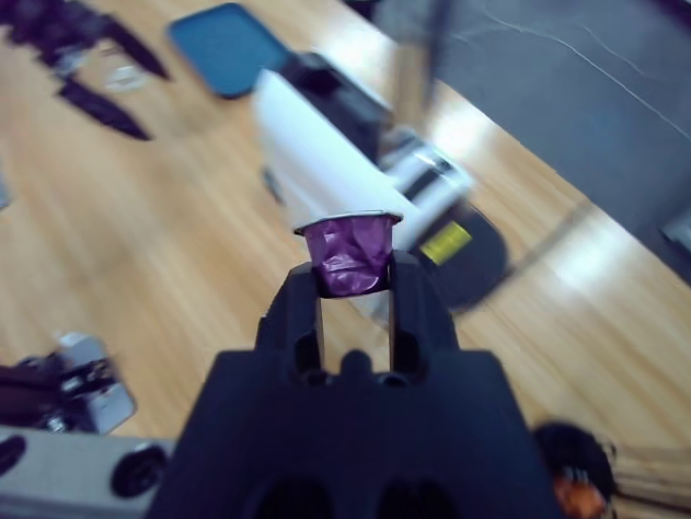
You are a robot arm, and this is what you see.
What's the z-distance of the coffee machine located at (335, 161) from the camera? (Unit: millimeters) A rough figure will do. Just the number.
271
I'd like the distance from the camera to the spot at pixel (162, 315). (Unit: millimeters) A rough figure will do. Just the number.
409
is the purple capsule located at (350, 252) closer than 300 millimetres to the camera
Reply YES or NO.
YES
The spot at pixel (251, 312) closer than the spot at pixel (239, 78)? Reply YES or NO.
YES
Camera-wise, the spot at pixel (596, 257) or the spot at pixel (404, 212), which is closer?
spot at pixel (404, 212)
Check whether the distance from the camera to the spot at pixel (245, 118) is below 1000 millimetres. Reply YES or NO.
YES
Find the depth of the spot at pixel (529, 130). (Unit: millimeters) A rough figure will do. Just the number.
1594
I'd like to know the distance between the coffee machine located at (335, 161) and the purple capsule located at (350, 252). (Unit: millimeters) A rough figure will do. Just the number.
181
